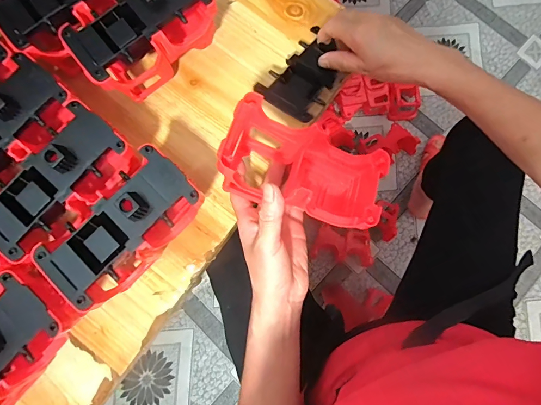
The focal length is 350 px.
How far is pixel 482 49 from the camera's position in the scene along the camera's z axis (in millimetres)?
994

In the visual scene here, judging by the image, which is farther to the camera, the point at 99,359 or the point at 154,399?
the point at 154,399

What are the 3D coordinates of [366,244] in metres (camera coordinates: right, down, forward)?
(0.246, 0.106, 0.882)

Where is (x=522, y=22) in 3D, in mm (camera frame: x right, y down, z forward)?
(776, -557, 1004)

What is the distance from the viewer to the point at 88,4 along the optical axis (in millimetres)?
376

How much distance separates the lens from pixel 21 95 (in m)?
0.367

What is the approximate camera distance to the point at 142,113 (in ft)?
1.465

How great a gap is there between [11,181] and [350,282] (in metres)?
0.764

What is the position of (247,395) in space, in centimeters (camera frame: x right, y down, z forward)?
(-2.1, 18.5, 34.5)

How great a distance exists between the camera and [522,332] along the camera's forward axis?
0.874m

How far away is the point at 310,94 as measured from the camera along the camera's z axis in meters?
0.387

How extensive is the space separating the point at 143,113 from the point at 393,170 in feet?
2.354

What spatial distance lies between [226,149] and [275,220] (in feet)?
0.252

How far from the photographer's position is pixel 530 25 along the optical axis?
997 millimetres

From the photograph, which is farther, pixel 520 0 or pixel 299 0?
pixel 520 0

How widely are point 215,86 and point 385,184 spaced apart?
0.654 metres

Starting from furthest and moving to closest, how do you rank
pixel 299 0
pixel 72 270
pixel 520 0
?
pixel 520 0 > pixel 299 0 > pixel 72 270

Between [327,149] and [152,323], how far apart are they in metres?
0.281

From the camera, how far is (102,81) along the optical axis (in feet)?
1.197

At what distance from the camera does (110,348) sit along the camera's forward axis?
411mm

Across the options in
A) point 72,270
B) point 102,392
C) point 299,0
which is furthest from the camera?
point 299,0

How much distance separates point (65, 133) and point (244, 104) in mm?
187

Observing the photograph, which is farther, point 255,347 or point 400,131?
point 400,131
